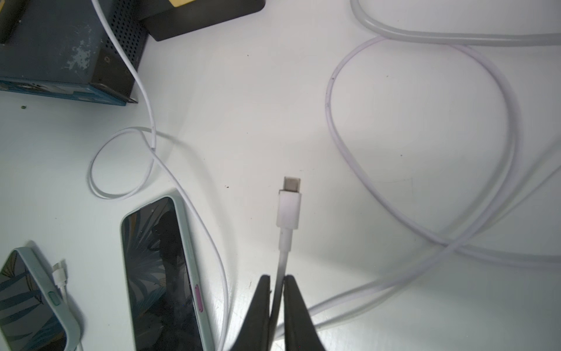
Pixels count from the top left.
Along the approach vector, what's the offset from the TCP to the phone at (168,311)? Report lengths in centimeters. 4.4
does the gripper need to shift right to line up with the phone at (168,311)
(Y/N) N
